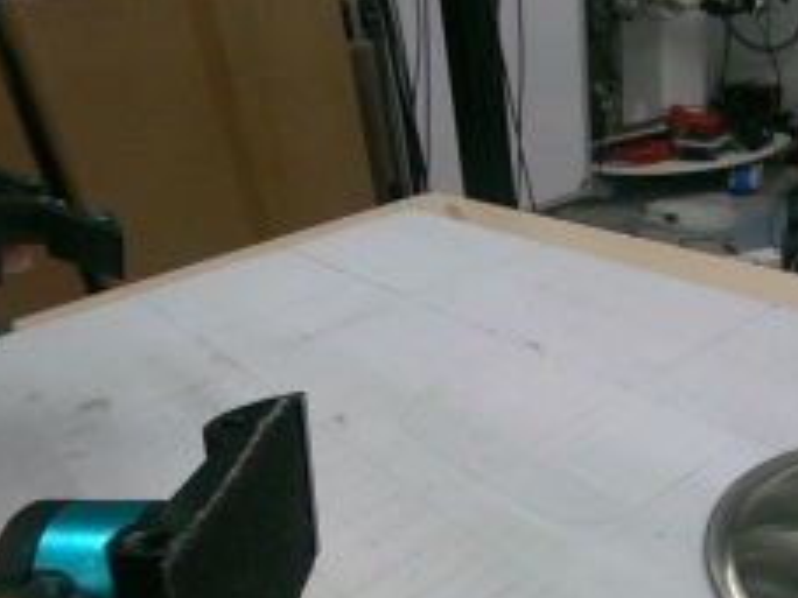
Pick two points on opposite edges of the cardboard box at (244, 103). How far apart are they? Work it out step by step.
Actual size ≈ 73.2 cm
Opposite edges: (49, 141), (351, 83)
Size in the image = sqrt((351 - 49)^2 + (141 - 83)^2) = 308 px
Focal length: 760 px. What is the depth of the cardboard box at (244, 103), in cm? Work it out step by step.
Depth = focal length * actual size / size in the image = 760 * 73.2 / 308 = 180.6 cm
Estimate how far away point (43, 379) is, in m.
0.48
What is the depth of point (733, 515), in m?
0.29
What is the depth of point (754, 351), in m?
0.41
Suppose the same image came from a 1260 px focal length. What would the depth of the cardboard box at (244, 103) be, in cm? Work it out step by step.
Depth = focal length * actual size / size in the image = 1260 * 73.2 / 308 = 299.5 cm
